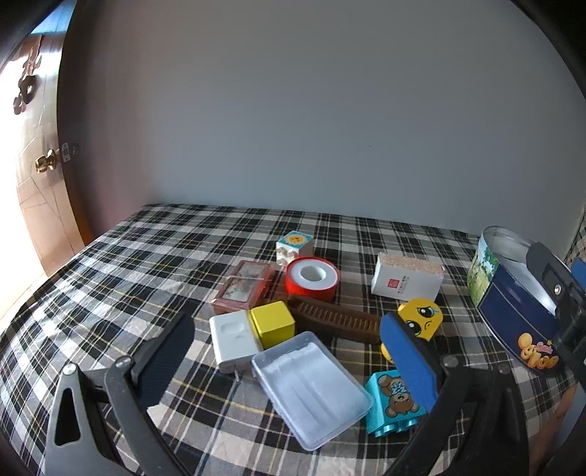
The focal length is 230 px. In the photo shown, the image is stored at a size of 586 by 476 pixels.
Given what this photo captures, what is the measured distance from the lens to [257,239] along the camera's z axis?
1.089 feet

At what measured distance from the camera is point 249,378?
0.495 feet

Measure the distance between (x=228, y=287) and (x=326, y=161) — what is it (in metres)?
0.283

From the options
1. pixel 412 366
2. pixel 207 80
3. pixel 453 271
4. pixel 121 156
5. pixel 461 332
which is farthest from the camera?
pixel 121 156

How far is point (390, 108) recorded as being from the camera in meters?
0.296

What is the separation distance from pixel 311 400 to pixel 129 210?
0.647m

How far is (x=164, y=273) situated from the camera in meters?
0.258

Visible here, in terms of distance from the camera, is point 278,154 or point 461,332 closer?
point 461,332

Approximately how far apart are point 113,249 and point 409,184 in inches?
21.43

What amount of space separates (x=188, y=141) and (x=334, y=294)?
414 millimetres

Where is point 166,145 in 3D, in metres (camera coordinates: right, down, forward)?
(-0.267, -0.235, 0.411)

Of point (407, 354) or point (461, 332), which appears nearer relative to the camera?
point (407, 354)

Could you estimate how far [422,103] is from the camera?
273 millimetres

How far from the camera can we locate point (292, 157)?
383 mm

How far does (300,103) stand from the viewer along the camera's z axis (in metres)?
0.328

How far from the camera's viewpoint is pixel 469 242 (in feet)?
1.091

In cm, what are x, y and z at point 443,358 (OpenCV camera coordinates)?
(6.0, 4.1, 6.3)

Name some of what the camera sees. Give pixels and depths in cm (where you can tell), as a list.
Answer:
- wooden door [40, 182]
- yellow sad-face block [421, 316]: 16.0 cm
- red tape roll [311, 280]: 22.6 cm
- yellow cube [273, 324]: 17.0 cm
- clear plastic box [311, 388]
- tin [512, 315]
